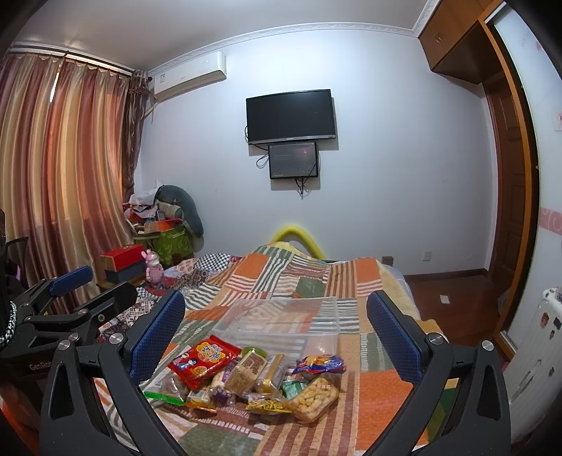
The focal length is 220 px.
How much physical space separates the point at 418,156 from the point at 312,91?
3.390 feet

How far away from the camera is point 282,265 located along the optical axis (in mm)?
982

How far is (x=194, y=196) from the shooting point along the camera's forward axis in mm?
1972

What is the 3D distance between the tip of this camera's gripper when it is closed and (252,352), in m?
0.264

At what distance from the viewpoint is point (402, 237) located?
5.377ft

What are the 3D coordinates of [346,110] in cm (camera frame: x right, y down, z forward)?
(58.7, -100.2, 150.8)

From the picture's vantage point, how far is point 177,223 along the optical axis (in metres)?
1.844

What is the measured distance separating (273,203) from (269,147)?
47.8 cm

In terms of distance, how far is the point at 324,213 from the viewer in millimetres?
1749

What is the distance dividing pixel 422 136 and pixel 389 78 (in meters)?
0.587

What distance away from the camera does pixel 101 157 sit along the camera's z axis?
142.9 centimetres

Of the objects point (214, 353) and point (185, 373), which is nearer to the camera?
point (185, 373)

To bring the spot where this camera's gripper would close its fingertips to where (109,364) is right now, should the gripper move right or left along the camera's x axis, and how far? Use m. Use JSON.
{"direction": "left", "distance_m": 0.061}

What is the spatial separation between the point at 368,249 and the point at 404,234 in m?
0.350

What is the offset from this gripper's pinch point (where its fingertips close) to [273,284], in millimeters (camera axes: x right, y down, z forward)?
(-4, 162, 701)

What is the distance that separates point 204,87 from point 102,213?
1539mm

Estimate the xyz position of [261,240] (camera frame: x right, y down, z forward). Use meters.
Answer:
(-0.119, 0.065, 1.922)

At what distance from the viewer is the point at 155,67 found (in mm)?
1675

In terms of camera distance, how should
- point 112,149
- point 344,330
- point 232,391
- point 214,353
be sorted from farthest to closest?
point 112,149
point 344,330
point 214,353
point 232,391

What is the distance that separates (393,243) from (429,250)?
383 mm

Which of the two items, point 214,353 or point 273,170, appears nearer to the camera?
point 214,353

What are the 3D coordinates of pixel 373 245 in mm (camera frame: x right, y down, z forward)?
(835, 101, 1712)

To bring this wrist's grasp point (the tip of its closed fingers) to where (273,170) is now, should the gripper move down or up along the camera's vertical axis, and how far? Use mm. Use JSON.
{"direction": "up", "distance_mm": 534}

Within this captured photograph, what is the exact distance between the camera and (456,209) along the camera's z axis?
144.6cm

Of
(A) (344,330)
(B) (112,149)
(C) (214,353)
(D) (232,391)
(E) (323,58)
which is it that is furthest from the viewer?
(B) (112,149)

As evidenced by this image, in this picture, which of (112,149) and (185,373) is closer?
(185,373)

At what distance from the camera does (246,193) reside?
185.8cm
